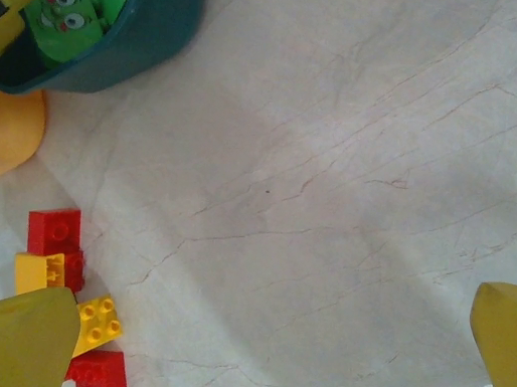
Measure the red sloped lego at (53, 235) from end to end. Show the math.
Actual size ≈ 3.3 cm
Edge pixels: (53, 210), (53, 253)
Apparent size = 253 - 210 = 43 px
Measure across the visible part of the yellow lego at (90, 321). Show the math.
Actual size ≈ 3.1 cm
Edge pixels: (85, 303), (98, 345)
Apparent size = sqrt((98 - 85)^2 + (345 - 303)^2) = 44 px
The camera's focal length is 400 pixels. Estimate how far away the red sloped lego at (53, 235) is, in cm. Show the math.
Distance = focal length * actual size / apparent size = 400 * 3.3 / 43 = 30.7 cm
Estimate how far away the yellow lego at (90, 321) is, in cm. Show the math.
Distance = focal length * actual size / apparent size = 400 * 3.1 / 44 = 28.2 cm
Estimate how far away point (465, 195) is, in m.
0.19
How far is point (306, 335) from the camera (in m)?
0.23
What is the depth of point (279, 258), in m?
0.23
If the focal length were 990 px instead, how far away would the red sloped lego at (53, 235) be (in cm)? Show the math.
Distance = focal length * actual size / apparent size = 990 * 3.3 / 43 = 76.0 cm
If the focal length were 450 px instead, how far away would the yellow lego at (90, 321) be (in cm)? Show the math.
Distance = focal length * actual size / apparent size = 450 * 3.1 / 44 = 31.7 cm
